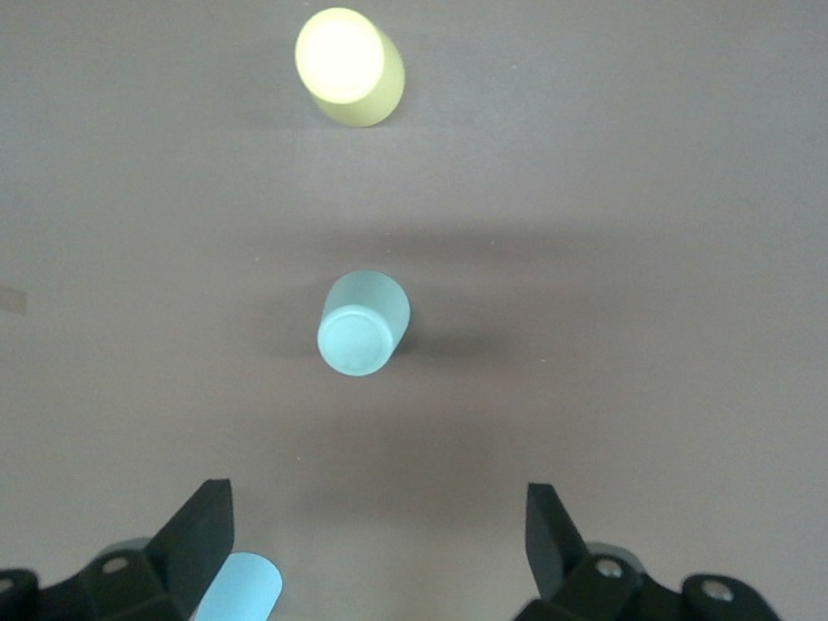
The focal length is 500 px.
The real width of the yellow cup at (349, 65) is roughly 5.9 centimeters.
